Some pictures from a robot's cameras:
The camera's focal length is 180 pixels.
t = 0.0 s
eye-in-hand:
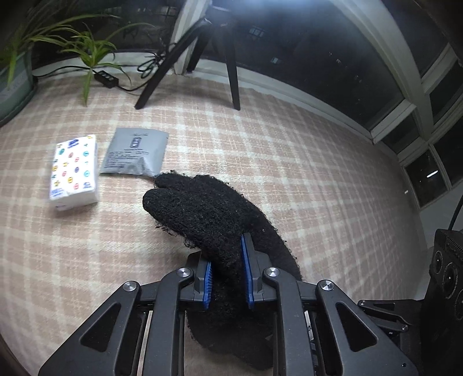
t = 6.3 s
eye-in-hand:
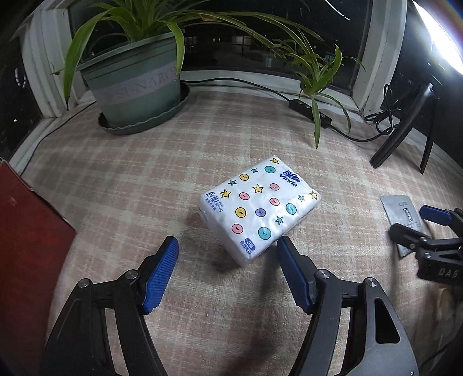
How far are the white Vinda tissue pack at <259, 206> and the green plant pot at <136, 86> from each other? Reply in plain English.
The actual distance between the white Vinda tissue pack at <259, 206> and the green plant pot at <136, 86> is close to 18.0cm.
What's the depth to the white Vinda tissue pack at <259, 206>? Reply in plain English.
Measured from the camera, the white Vinda tissue pack at <259, 206> is 10.7cm away.
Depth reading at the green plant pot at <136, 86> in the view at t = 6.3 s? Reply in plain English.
The green plant pot at <136, 86> in the view at t = 6.3 s appears at a camera distance of 15.3cm.
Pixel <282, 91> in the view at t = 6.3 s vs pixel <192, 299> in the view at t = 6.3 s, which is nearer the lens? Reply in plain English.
Of pixel <282, 91> in the view at t = 6.3 s and pixel <192, 299> in the view at t = 6.3 s, nearest the camera position is pixel <192, 299> in the view at t = 6.3 s.
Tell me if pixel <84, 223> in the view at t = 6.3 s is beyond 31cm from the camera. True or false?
False.
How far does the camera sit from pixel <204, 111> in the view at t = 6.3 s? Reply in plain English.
The scene depth at pixel <204, 111> in the view at t = 6.3 s is 22.6cm.
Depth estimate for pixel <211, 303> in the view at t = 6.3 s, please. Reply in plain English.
Pixel <211, 303> in the view at t = 6.3 s sits 9.9cm from the camera.
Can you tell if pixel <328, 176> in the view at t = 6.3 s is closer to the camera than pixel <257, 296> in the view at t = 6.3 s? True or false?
False.
